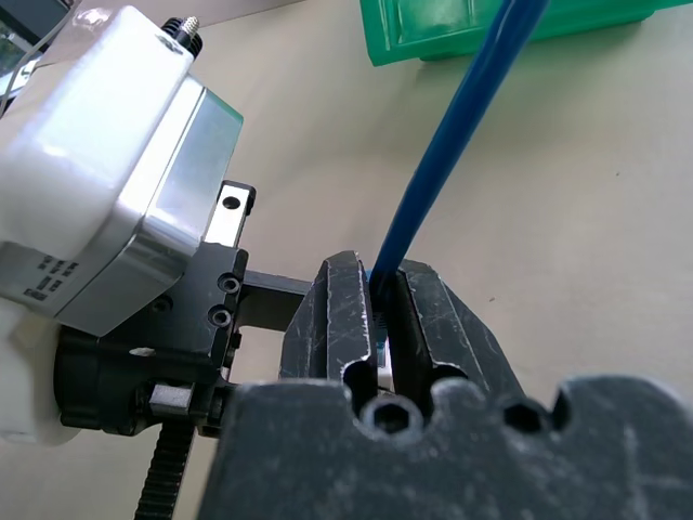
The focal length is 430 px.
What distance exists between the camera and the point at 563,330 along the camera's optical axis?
0.486 feet

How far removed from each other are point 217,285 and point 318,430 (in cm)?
6.8

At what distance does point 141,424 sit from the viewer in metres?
0.106

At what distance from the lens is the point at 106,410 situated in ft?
0.330

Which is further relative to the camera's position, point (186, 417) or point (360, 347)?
point (186, 417)

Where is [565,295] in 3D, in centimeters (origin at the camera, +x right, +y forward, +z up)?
(8.1, 15.3, -1.3)

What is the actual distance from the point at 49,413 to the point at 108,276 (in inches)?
1.89

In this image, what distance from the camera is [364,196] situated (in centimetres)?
22.2

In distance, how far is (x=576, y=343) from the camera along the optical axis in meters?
0.145

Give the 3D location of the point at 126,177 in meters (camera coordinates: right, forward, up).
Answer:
(-0.034, 0.068, 0.013)

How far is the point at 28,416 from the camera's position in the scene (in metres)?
0.091

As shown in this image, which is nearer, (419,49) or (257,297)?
(257,297)

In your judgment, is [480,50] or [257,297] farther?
[257,297]

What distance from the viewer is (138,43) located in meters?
0.074

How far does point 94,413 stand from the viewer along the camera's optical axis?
0.100 metres

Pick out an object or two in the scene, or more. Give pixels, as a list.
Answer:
- blue cable [455,130]

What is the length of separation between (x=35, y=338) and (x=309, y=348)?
0.057 metres

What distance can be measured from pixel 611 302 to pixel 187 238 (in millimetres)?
140
